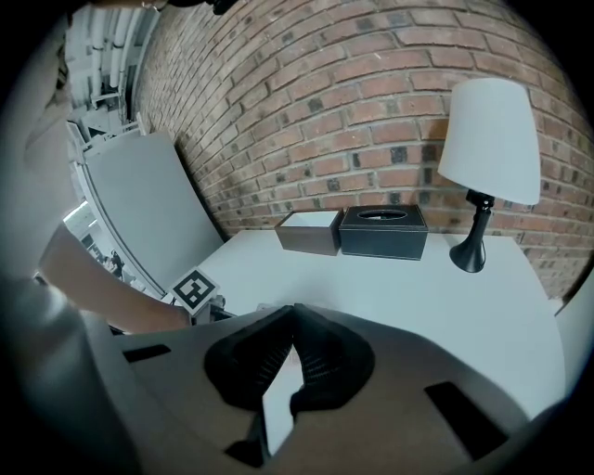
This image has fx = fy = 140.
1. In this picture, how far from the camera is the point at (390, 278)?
~27.6 centimetres.
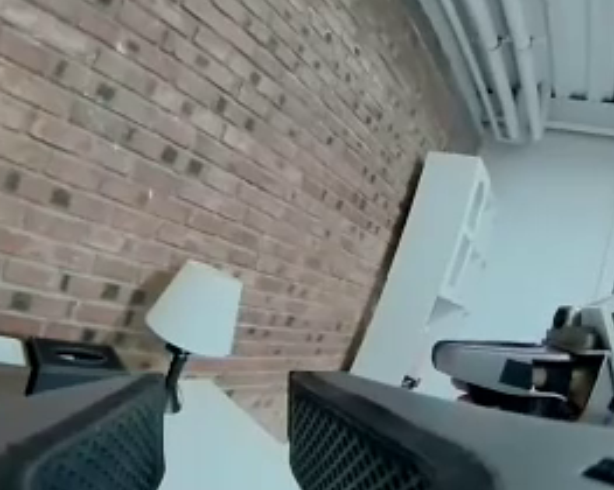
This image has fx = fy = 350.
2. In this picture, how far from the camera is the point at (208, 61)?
~76.7 centimetres.
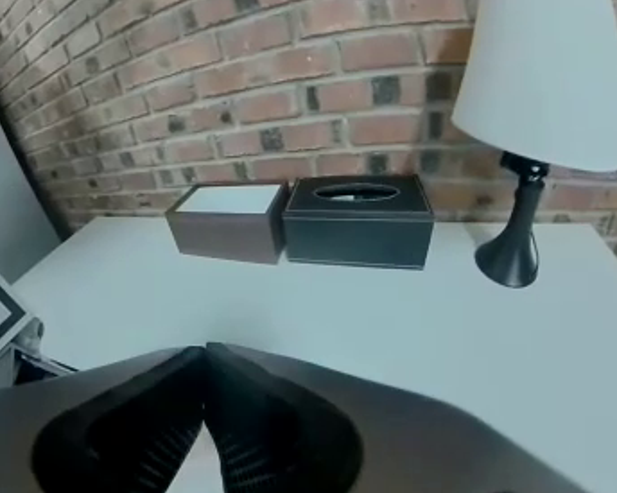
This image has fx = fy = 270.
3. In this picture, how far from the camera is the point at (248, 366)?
~9.3 centimetres.
